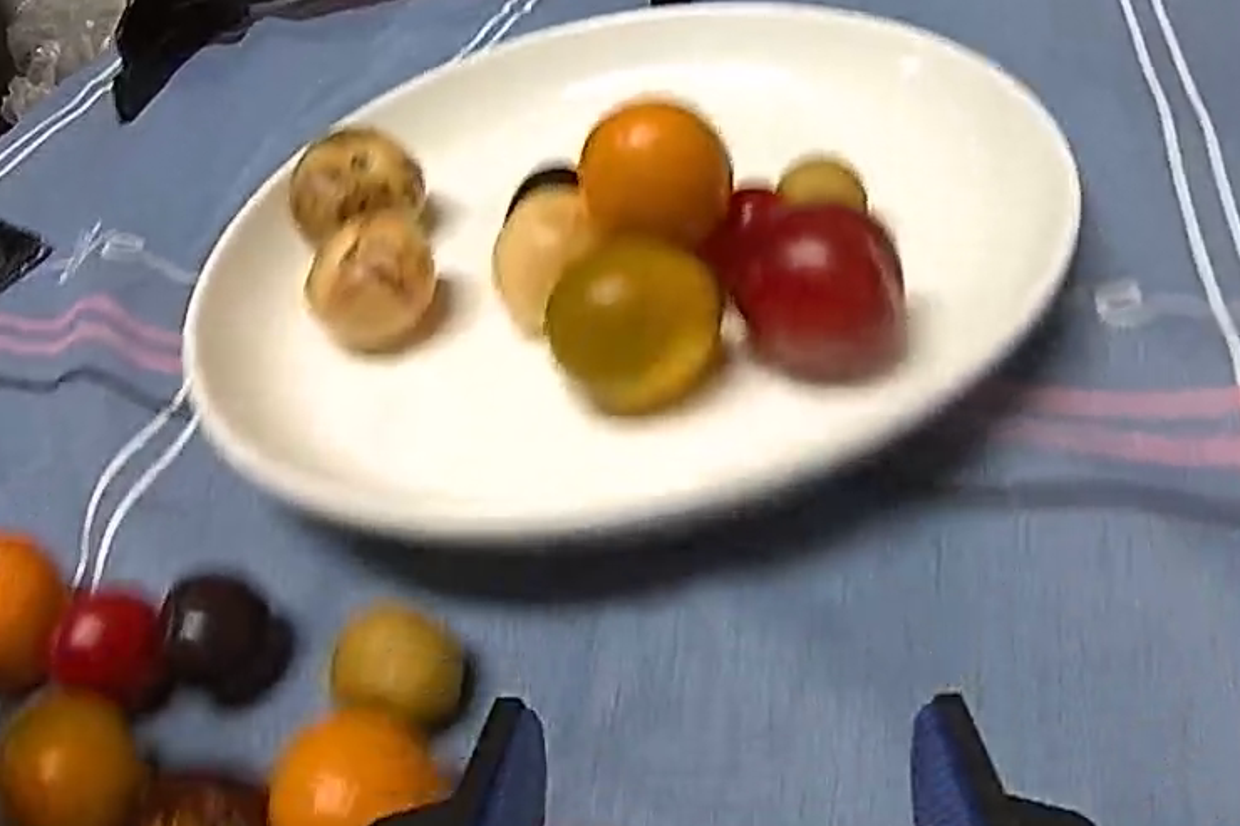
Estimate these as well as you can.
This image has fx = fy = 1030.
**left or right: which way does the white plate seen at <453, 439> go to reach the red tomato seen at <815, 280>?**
right

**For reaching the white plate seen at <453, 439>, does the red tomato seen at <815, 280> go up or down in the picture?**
down

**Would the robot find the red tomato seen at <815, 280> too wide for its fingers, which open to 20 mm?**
yes

